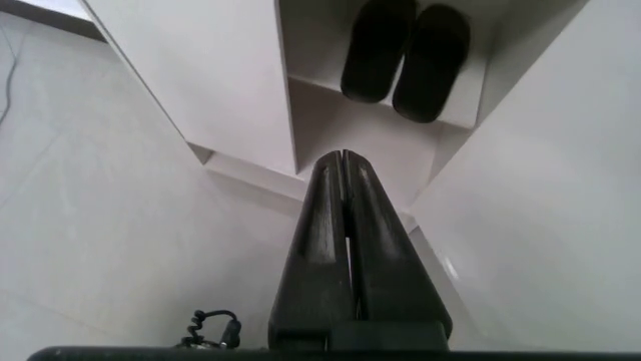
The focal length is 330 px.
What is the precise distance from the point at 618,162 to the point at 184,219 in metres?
0.910

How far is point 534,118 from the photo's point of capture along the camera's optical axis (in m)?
0.331

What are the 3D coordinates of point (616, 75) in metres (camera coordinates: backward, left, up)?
(-0.248, -0.230, 0.079)

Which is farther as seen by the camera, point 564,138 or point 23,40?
point 23,40

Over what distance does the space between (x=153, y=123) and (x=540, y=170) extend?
1.054m

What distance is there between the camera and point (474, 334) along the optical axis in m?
0.771

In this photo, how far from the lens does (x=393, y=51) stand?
0.556 m

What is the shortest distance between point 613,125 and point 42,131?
1.412 m

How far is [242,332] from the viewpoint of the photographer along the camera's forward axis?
812mm

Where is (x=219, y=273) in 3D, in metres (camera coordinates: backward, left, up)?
(-0.860, 0.260, -0.251)

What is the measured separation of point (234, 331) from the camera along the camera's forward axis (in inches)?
31.41

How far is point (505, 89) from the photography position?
0.362 metres

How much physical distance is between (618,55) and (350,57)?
1.248ft

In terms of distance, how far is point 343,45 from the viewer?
607mm

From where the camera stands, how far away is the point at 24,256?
0.913 metres

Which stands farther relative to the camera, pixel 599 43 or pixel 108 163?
pixel 108 163

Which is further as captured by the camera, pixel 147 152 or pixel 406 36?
pixel 147 152

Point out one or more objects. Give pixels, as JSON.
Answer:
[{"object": "black slippers", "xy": [410, 56]}]
